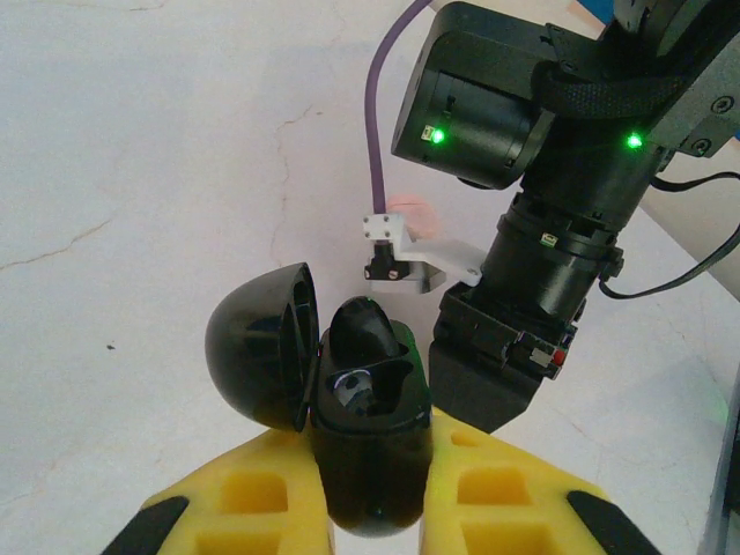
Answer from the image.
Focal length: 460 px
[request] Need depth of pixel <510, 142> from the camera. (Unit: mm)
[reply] Roughly 199 millimeters.
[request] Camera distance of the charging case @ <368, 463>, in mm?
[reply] Roughly 68 millimeters.
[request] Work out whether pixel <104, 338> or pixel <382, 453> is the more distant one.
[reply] Pixel <104, 338>.
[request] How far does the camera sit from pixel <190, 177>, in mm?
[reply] Roughly 326 millimeters.
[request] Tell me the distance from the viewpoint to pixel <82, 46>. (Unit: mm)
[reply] Roughly 353 millimeters.
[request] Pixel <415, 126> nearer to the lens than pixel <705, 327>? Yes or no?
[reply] Yes.
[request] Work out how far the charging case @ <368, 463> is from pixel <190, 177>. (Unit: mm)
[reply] Roughly 306 millimeters.
